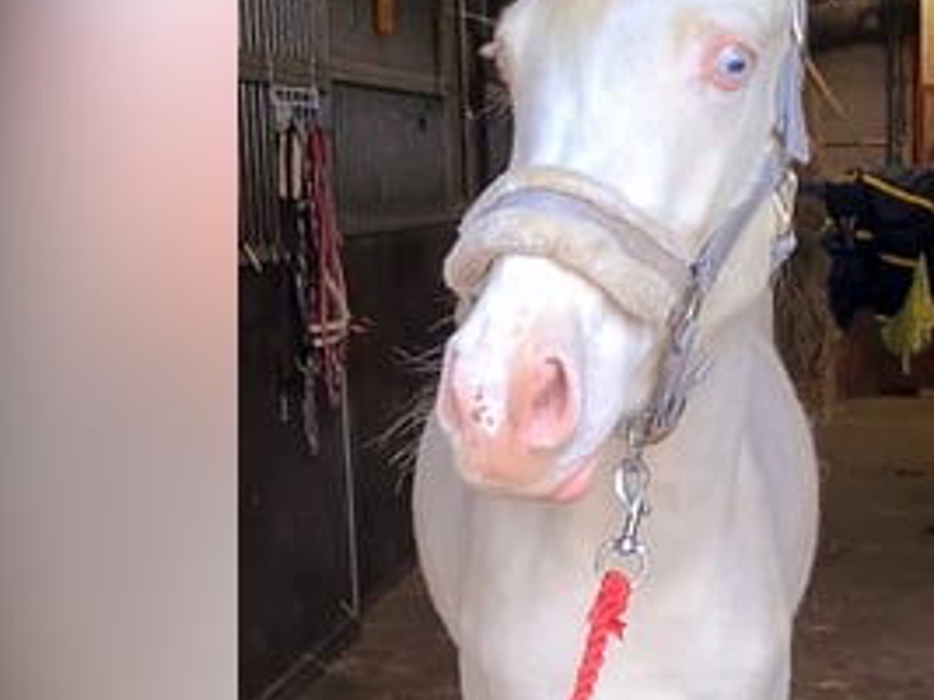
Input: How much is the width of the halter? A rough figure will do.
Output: roughly 0.2 m
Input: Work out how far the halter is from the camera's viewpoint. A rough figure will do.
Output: roughly 1.9 m
